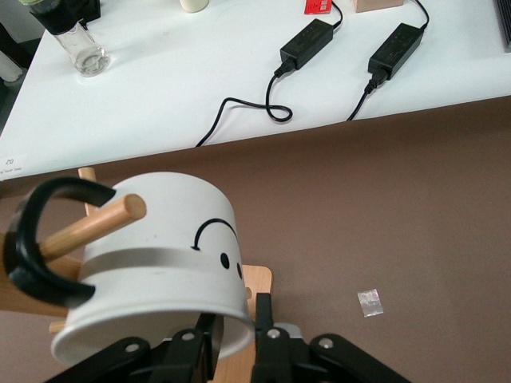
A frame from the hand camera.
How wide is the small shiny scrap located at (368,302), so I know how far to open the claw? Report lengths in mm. 25 millimetres
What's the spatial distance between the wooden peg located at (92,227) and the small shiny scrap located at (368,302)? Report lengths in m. 0.358 metres
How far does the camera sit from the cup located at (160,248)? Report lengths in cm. 13.5 centimetres
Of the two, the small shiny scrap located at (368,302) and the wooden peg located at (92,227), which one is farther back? the small shiny scrap
